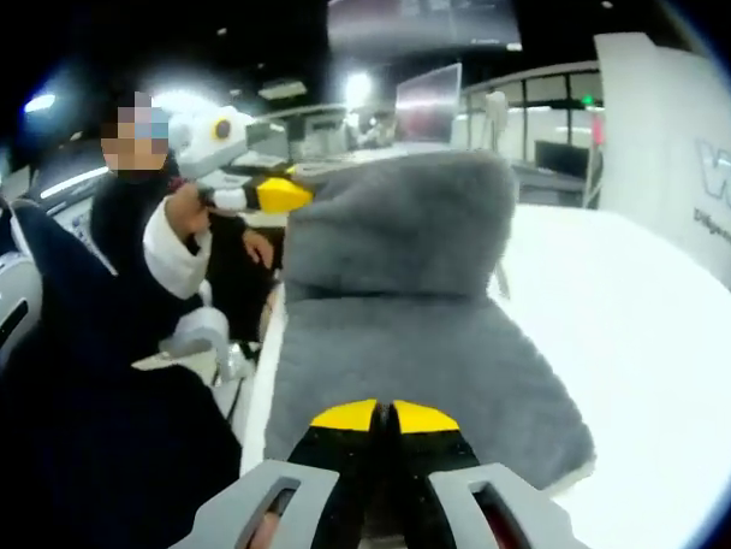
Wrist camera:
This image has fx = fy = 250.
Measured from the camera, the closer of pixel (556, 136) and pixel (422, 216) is pixel (422, 216).
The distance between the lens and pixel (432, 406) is 12 cm.
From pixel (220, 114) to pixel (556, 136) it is 423 cm.
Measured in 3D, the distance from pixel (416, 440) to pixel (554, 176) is 245 cm.
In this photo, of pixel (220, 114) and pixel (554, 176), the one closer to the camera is pixel (220, 114).
